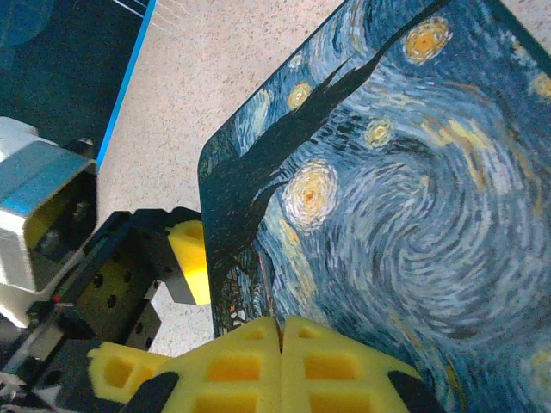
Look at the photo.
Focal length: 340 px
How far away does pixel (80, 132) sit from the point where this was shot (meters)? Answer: around 0.613 m
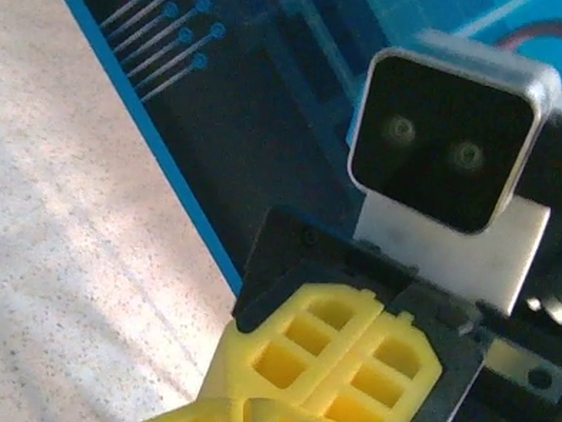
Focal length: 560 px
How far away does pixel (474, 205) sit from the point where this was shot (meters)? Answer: around 0.146 m
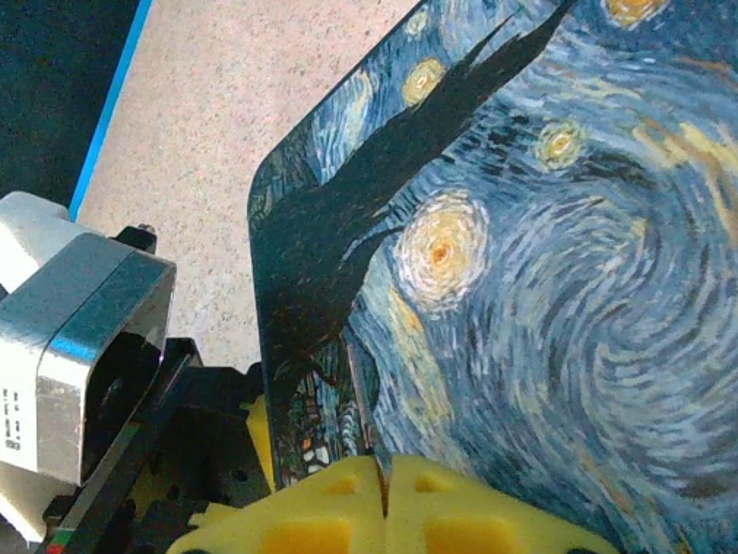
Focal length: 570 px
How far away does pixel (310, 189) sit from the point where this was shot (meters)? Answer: around 0.144 m
